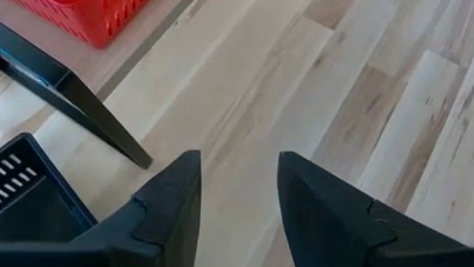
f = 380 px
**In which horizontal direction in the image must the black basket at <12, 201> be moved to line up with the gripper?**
Right

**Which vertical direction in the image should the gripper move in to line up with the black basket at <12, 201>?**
Down

